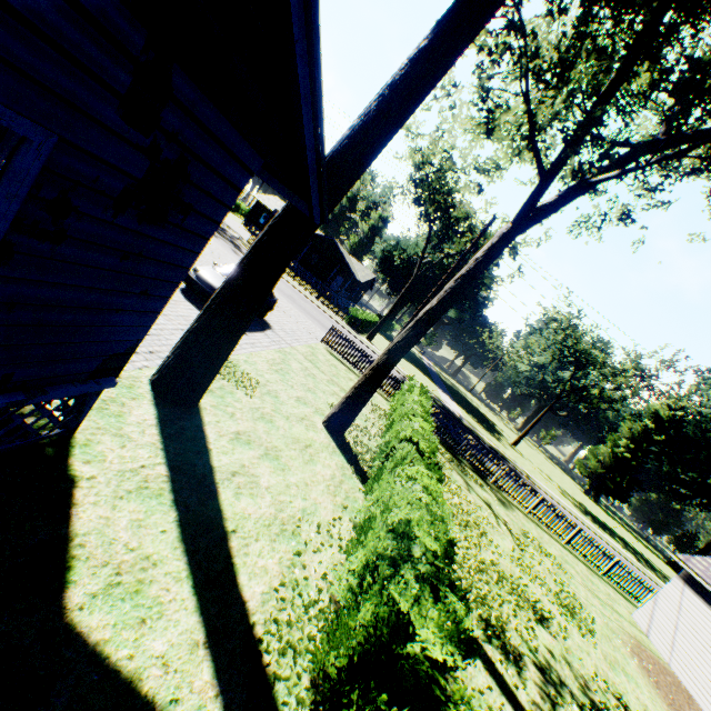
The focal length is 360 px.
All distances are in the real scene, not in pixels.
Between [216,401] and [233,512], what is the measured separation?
9.95 ft

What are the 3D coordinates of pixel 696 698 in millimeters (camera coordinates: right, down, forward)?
(12227, 12307, 12766)

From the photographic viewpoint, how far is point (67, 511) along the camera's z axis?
4.04 meters

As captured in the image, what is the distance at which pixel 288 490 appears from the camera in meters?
7.10

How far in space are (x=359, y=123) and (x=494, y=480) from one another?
63.2ft

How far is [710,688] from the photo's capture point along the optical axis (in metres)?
12.6

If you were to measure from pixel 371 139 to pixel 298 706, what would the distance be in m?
7.97

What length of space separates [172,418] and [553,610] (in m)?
12.5

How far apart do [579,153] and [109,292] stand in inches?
350

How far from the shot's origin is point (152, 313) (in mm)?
4531

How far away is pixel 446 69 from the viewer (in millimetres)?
6098

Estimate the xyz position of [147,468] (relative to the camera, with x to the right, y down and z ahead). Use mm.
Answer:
(-3090, 1673, 5273)

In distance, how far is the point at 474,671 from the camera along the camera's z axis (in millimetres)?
6344

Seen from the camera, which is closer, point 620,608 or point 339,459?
point 339,459

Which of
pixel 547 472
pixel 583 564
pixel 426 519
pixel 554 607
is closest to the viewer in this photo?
pixel 426 519

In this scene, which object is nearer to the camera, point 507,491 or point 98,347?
point 98,347

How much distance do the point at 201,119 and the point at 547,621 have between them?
1362cm

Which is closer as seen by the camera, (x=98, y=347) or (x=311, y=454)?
(x=98, y=347)

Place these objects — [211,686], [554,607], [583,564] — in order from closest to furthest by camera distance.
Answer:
[211,686]
[554,607]
[583,564]

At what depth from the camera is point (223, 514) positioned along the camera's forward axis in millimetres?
5504

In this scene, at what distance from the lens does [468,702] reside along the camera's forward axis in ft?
10.4

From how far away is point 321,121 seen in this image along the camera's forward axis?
364 centimetres

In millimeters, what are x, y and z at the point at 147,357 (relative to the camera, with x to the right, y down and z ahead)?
(-4500, 36, 7680)
